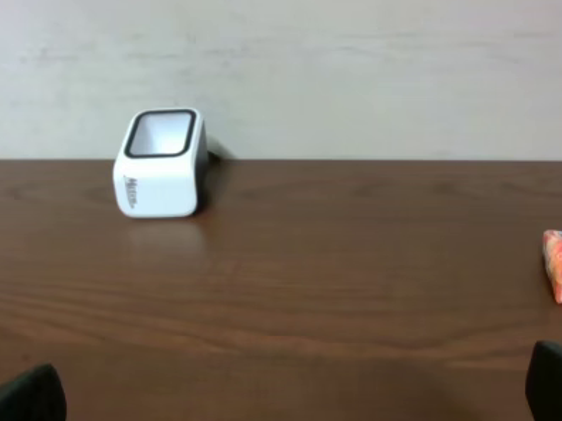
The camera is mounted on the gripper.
Pixel (417, 271) or pixel (14, 187): which one is nearer the camera?

pixel (417, 271)

Pixel (101, 129) or pixel (507, 404): which one is nearer the camera?

pixel (507, 404)

Pixel (308, 175) or pixel (196, 413): which one is nearer the camera?

pixel (196, 413)

the depth at pixel (382, 75)?

around 52.5 centimetres

